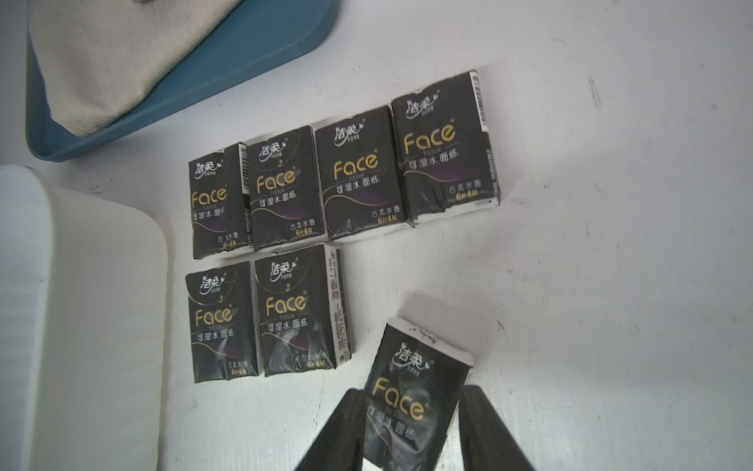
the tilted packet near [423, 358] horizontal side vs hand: right
